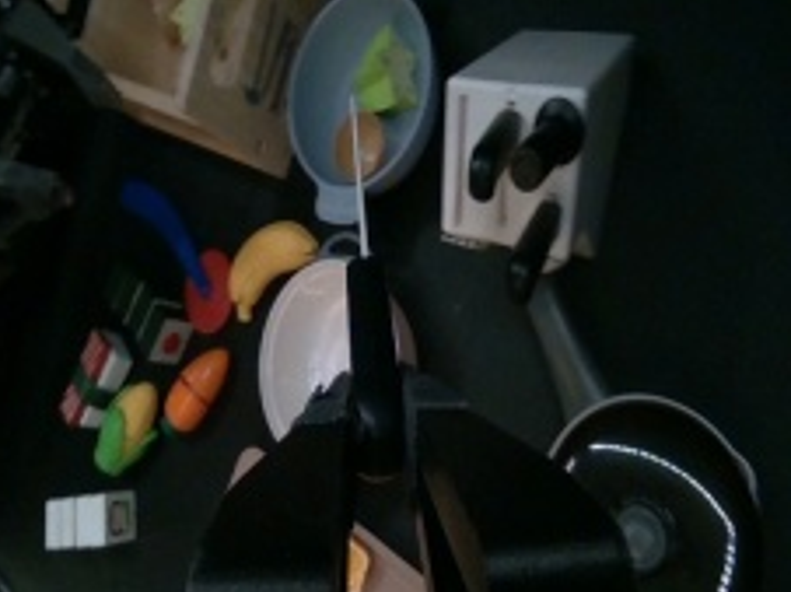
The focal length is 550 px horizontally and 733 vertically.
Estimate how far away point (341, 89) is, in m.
0.473
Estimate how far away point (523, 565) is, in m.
0.072
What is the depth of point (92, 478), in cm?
61.2
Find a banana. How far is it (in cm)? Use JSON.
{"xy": [274, 250], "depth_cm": 48.2}
